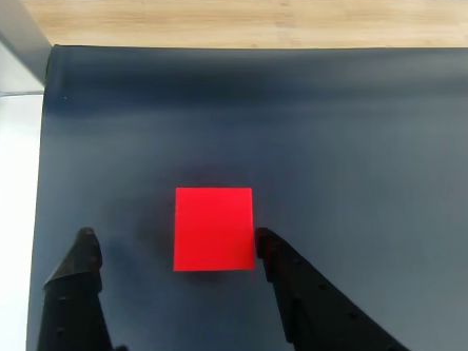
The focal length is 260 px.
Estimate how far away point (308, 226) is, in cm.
13.1
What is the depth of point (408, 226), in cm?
13.7
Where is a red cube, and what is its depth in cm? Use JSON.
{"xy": [213, 217], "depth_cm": 9.9}
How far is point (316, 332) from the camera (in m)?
0.067
